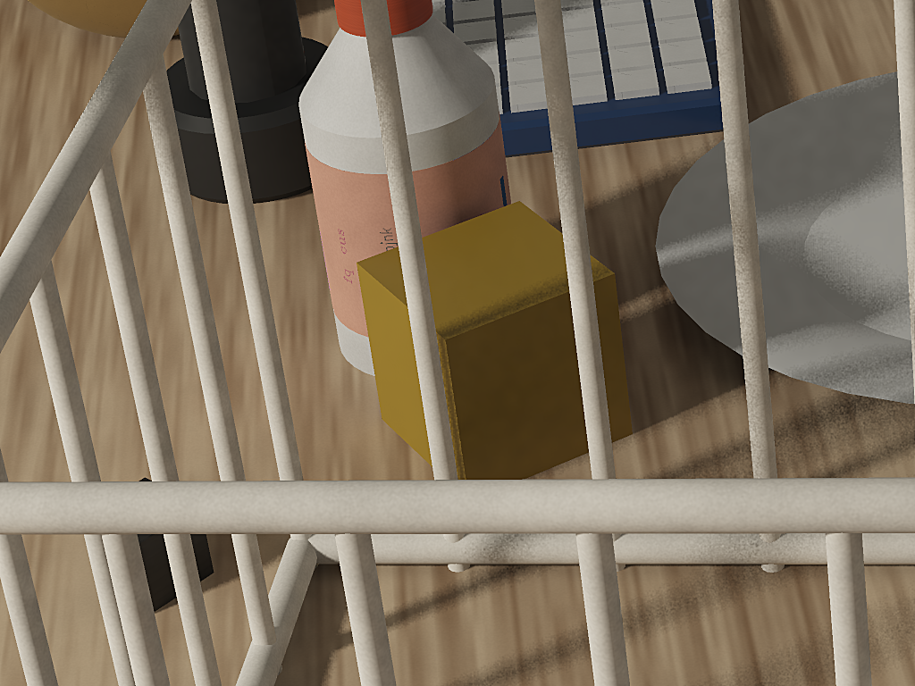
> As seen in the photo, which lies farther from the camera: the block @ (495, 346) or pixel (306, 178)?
pixel (306, 178)
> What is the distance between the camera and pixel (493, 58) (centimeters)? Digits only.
112.5
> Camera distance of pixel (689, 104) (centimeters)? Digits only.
108.3
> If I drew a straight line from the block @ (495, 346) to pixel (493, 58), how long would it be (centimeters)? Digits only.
25.8
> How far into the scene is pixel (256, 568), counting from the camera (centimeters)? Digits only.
82.9
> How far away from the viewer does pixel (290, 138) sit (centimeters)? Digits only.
107.3
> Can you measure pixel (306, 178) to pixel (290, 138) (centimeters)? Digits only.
1.7
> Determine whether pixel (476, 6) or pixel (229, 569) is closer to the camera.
pixel (229, 569)
